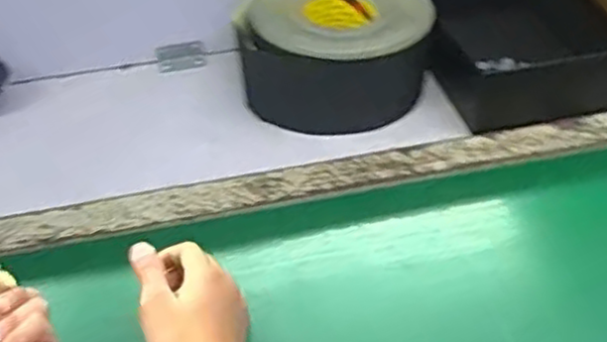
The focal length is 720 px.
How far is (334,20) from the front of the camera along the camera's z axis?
0.791 metres

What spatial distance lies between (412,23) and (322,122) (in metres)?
0.144

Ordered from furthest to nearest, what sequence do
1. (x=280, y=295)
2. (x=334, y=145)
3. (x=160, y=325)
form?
(x=334, y=145), (x=280, y=295), (x=160, y=325)

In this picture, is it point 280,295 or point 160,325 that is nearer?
point 160,325

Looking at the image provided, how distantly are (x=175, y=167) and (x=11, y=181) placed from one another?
0.169 metres

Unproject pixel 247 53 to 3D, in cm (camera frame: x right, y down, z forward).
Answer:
(-5.9, -12.4, 75.1)

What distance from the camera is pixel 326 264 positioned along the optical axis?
682 mm

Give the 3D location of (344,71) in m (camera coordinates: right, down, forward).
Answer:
(0.044, -0.107, 0.773)

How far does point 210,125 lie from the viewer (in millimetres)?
772

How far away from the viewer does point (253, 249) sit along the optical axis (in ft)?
2.228

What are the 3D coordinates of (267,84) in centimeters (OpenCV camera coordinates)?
(-3.9, -9.3, 77.0)

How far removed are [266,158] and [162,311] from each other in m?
0.301

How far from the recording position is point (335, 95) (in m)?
0.783

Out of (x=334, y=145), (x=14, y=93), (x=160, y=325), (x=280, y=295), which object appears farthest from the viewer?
(x=334, y=145)

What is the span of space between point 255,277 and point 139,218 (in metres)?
0.132

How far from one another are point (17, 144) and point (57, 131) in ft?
0.136

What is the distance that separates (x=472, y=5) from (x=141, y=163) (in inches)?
17.27

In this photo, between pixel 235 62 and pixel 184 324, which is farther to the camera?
pixel 235 62

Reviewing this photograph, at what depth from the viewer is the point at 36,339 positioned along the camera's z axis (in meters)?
0.490

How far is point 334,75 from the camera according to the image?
2.540 feet

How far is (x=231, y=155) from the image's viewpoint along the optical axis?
0.790 meters

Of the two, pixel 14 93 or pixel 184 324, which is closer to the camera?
pixel 184 324

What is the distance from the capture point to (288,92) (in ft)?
2.548
